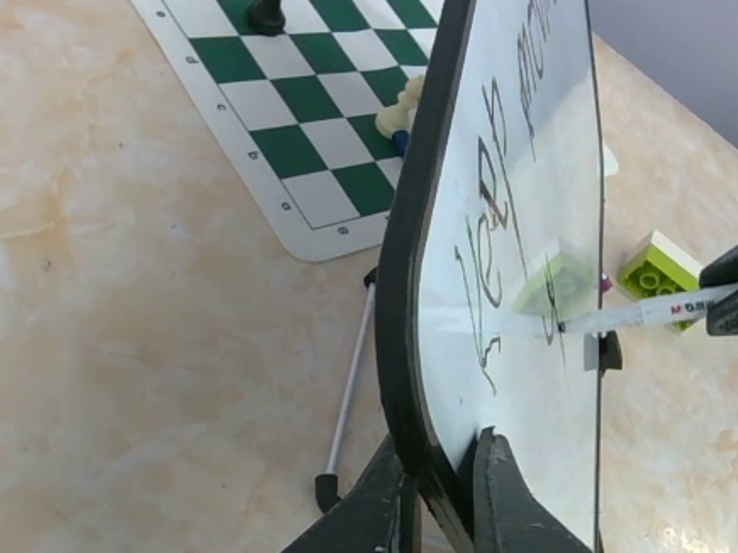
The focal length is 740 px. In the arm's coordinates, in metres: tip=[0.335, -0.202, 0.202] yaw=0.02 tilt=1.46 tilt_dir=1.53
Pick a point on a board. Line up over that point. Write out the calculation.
Board: at (290, 92)
Spot straight below the gripper: (444, 455)
Gap right in the image ≈ -0.017 m
Gap up in the image ≈ 0.330 m
Image right, in the arm's axes = (cos(yaw), sin(yaw)) = (cos(0.02), sin(0.02)) = (1.000, 0.020)
Image up, in the arm's axes = (-sin(yaw), cos(yaw)) = (-0.020, 1.000)
Move = gap right × image right + gap up × image up = -0.017 × (1.000, 0.020) + 0.330 × (-0.020, 1.000) = (-0.024, 0.330) m
New position = tip + move = (0.335, -0.202) + (-0.024, 0.330) = (0.311, 0.128) m
Length of the move = √((-0.024)² + 0.330²) = 0.331 m
Lined up already (within 0.02 m)? 0.331 ≥ 0.02, so no
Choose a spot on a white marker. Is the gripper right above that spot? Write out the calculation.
White marker: at (679, 307)
Spot straight below the gripper: (444, 455)
Gap right in the image ≈ 0.108 m
Gap up in the image ≈ 0.093 m
Image right, in the arm's axes = (cos(yaw), sin(yaw)) = (cos(0.02), sin(0.02)) = (1.000, 0.020)
Image up, in the arm's axes = (-sin(yaw), cos(yaw)) = (-0.020, 1.000)
Move = gap right × image right + gap up × image up = 0.108 × (1.000, 0.020) + 0.093 × (-0.020, 1.000) = (0.106, 0.095) m
New position = tip + move = (0.335, -0.202) + (0.106, 0.095) = (0.441, -0.107) m
Length of the move = √(0.106² + 0.095²) = 0.142 m
Lined up (within 0.02 m)? 0.142 ≥ 0.02, so no
